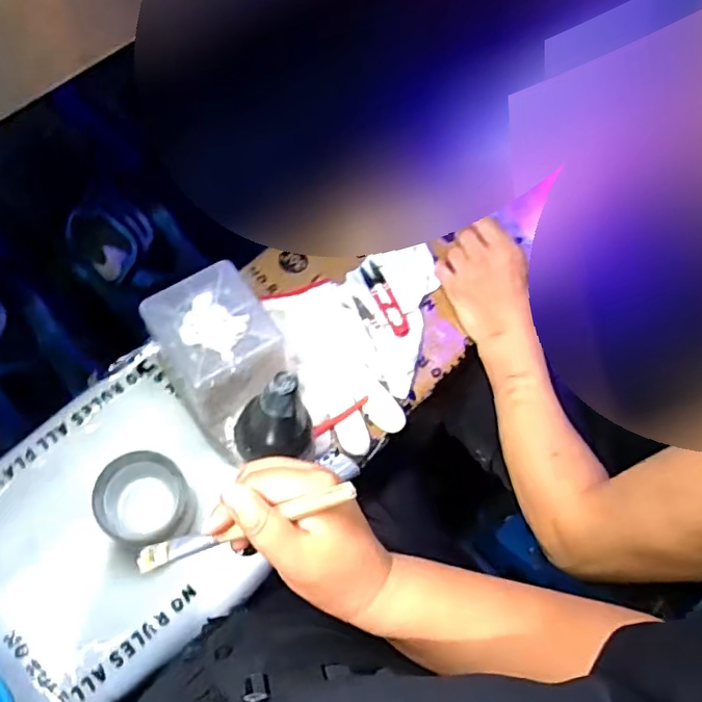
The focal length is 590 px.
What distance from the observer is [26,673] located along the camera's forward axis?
45.7 centimetres

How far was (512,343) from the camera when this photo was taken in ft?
2.068

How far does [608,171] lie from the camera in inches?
26.04

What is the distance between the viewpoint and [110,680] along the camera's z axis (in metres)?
0.464

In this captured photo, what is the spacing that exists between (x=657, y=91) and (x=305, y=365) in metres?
0.412

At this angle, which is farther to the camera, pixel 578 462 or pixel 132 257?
pixel 132 257

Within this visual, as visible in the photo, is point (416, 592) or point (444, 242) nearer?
point (416, 592)

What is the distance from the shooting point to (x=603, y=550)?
19.28 inches

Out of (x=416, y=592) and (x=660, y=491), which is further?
(x=660, y=491)

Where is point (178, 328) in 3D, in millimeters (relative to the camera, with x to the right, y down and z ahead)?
(-152, -19, 508)

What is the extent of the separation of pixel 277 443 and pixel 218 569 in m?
0.139

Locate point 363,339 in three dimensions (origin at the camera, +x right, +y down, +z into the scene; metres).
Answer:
(0.010, -0.010, 0.638)

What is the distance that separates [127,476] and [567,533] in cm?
39.0

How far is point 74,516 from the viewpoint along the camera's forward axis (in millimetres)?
525

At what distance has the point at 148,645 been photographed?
0.482m

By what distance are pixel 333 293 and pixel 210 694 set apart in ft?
1.417

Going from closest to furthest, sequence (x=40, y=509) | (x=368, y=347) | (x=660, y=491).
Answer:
(x=660, y=491)
(x=40, y=509)
(x=368, y=347)

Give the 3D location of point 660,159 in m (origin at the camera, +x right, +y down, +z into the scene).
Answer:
(0.281, -0.172, 0.596)

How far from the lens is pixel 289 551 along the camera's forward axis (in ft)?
1.052

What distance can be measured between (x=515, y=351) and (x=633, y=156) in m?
0.216

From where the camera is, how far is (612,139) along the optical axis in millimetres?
650

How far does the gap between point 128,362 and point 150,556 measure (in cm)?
29.5

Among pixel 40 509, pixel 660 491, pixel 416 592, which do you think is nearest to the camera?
pixel 416 592
